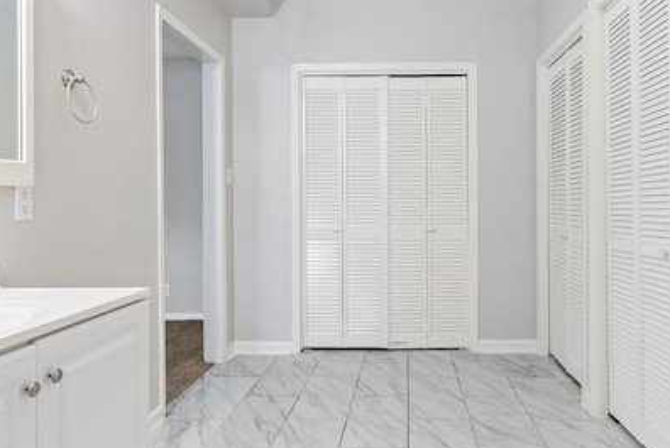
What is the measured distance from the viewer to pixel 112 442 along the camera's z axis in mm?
1478

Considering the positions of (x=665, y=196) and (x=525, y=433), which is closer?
(x=665, y=196)

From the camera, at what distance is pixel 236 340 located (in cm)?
418

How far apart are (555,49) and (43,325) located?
3208mm

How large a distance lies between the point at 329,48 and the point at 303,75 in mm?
275

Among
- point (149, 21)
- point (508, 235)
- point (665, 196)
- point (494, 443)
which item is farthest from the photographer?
point (508, 235)

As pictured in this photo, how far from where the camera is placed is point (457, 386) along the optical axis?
327 cm

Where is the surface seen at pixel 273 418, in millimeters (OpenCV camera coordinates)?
(-305, 1002, 2868)

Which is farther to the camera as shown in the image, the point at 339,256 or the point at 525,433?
the point at 339,256

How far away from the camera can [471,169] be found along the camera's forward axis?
4.00m

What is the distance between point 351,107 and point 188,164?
227 centimetres

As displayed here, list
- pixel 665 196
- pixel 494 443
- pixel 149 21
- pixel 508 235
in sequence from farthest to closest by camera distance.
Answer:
1. pixel 508 235
2. pixel 149 21
3. pixel 494 443
4. pixel 665 196

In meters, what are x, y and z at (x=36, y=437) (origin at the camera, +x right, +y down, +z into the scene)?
(-0.61, 0.44, 1.21)

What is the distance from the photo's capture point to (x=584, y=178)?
284 centimetres

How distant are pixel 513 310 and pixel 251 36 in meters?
2.83

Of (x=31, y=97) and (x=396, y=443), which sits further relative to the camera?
(x=396, y=443)

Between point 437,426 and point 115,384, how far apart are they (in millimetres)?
1687

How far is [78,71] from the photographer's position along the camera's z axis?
7.55 feet

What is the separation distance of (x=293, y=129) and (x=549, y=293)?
7.26ft

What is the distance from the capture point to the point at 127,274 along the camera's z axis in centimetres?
267

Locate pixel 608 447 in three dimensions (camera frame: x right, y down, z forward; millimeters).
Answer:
(1223, 1001, 2310)

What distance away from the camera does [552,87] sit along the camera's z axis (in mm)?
3609

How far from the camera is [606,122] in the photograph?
2588mm
